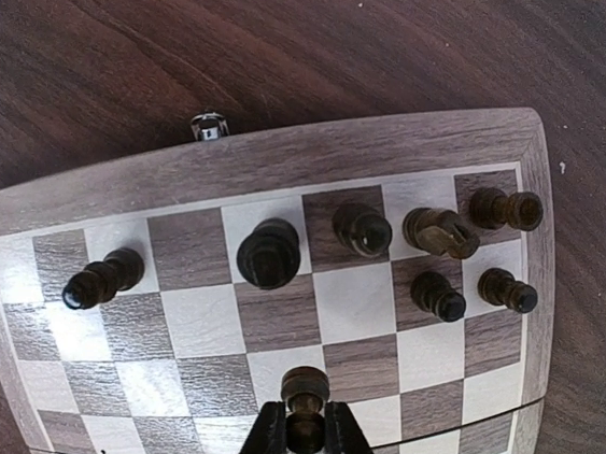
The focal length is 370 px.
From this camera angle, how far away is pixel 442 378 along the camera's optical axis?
0.472 ft

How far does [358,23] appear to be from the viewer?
15.3 centimetres

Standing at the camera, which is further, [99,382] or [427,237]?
[99,382]

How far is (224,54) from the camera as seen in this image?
0.501 feet

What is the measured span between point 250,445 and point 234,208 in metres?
0.087

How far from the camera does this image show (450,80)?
0.515 feet

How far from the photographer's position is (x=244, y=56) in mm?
153

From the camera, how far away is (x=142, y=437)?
5.63 inches

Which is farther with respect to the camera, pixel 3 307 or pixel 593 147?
pixel 593 147

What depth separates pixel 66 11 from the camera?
146 mm

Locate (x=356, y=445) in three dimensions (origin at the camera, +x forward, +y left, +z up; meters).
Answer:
(0.069, -0.012, -0.047)

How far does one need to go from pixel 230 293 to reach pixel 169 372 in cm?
4.7

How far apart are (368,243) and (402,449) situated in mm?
116

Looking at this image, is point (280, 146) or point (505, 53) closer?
point (280, 146)

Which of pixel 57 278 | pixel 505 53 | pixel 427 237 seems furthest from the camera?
pixel 505 53

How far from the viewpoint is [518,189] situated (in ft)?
0.450

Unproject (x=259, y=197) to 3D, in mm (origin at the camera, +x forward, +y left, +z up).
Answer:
(135, 16, 11)

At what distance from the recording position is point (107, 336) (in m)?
0.138

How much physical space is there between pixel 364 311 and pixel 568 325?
0.457 feet

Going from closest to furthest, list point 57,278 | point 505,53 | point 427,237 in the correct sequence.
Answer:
point 427,237
point 57,278
point 505,53

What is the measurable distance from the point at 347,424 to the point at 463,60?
0.544ft

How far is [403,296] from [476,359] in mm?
49

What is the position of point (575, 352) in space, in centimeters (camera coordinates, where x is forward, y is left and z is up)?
(17.4, -16.9, -7.8)
